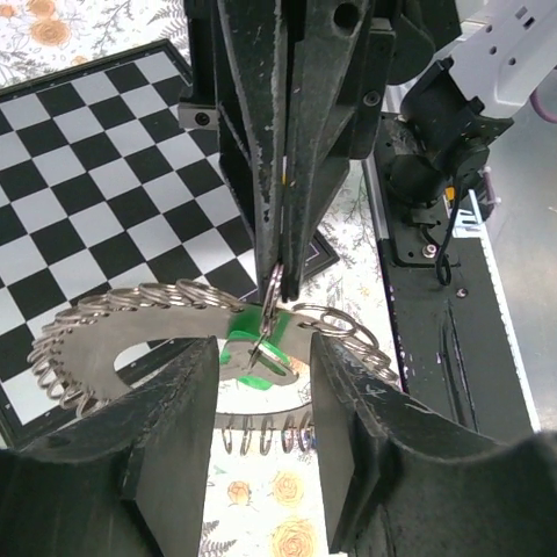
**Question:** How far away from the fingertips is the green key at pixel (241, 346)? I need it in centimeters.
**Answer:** 1.6 centimeters

